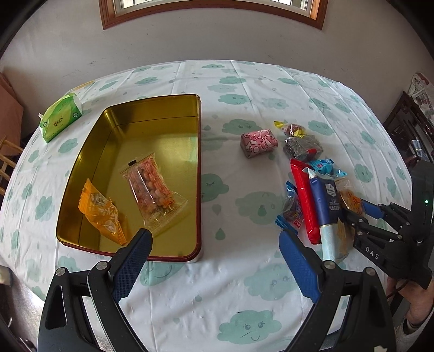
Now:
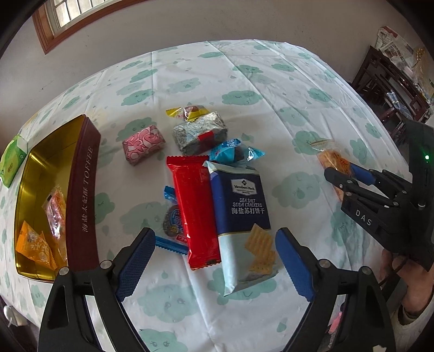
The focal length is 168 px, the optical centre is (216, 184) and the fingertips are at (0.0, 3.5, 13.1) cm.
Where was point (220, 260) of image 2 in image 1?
[321, 243]
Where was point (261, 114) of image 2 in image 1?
[335, 145]
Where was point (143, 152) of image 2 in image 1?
[263, 149]
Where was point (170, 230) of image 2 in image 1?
[292, 215]
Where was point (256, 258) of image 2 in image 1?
[341, 242]
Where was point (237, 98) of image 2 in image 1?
[318, 127]
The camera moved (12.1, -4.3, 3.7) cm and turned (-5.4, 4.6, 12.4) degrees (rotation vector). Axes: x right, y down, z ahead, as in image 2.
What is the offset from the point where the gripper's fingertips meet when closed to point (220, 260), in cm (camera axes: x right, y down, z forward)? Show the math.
Same point in image 1: (321, 243)
Lens distortion: too large to triangulate
Depth: about 13.3 cm
Right of the camera: about 0.4 cm
Down from the camera: about 6.6 cm
Offset = (right, down, depth) - fingertips = (0.4, 6.6, 13.3) - (0.0, 3.5, 13.1) = (0.4, 3.1, 0.2) cm
Is that point where the fingertips would close? no
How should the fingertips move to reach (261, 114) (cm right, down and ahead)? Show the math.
Same point in image 1: (335, 145)
Lens distortion: too large to triangulate
Depth: about 23.3 cm
Right of the camera: about 6.9 cm
Down from the camera: about -10.6 cm
Offset = (right, down, depth) - fingertips = (6.9, -10.6, 23.3) - (0.0, 3.5, 13.1) = (6.9, -14.1, 10.2) cm
Is that point where the fingertips would close? no
